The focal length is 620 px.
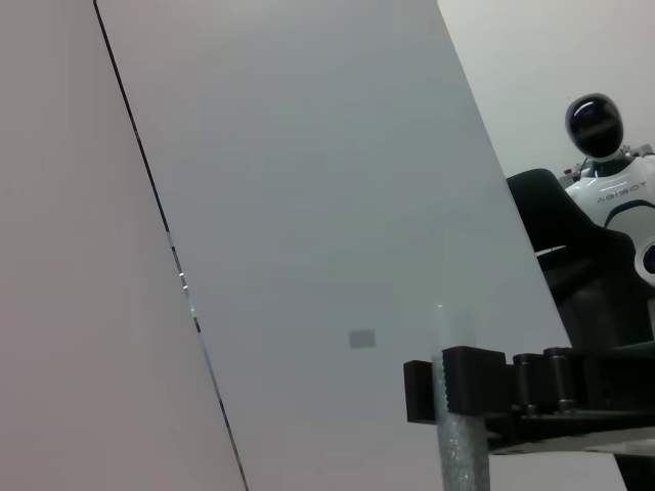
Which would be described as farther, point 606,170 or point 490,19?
point 490,19

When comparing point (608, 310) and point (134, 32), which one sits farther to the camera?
point (608, 310)

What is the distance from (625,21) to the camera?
2.304 m

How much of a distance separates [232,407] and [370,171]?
323 mm

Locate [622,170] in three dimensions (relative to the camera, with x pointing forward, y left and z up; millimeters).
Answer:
(1991, -955, 246)

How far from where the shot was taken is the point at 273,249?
2.384ft

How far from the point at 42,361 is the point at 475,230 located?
0.434 meters

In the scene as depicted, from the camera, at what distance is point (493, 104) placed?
246.7 cm

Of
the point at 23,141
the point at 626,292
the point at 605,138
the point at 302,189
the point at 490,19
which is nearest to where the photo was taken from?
the point at 23,141

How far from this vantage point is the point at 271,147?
28.70 inches

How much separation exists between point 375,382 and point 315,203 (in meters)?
0.211

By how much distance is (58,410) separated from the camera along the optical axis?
1.817ft

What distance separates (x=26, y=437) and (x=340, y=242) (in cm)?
35.9

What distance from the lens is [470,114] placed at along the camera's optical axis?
0.654 meters

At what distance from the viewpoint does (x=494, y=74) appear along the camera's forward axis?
2.467m

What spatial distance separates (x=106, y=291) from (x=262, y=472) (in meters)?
0.278

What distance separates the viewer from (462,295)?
655 millimetres

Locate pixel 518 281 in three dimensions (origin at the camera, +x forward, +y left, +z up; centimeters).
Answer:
(63.8, -20.1, -3.4)

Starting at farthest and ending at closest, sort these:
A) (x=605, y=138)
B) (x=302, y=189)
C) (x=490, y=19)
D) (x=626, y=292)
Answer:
1. (x=490, y=19)
2. (x=605, y=138)
3. (x=626, y=292)
4. (x=302, y=189)

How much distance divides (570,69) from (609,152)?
567 millimetres

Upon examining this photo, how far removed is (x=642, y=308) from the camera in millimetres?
1281

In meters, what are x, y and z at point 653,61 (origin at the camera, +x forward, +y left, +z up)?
(2.268, -1.200, 0.673)

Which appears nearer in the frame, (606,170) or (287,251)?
(287,251)
